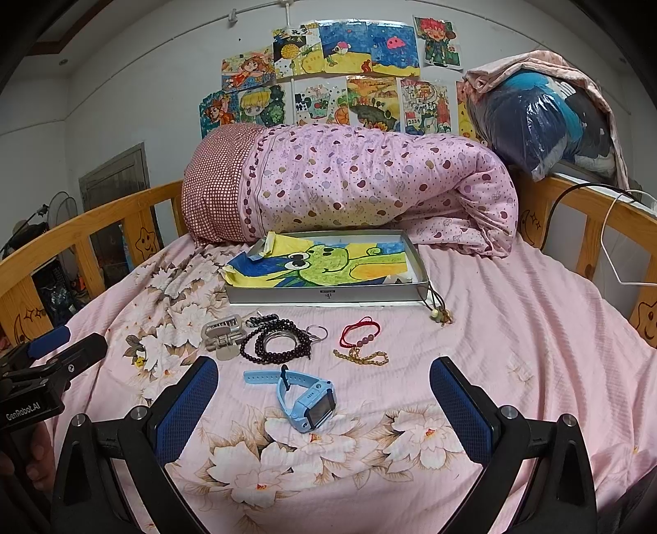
the spot at (387, 229) vs the spot at (300, 438) closest = spot at (300, 438)
nearer of the spot at (272, 368) and the spot at (329, 447) = spot at (329, 447)
camera-to-spot at (441, 194) distance (cm) = 55
the spot at (188, 366)-the spot at (420, 393) closer to camera = spot at (420, 393)
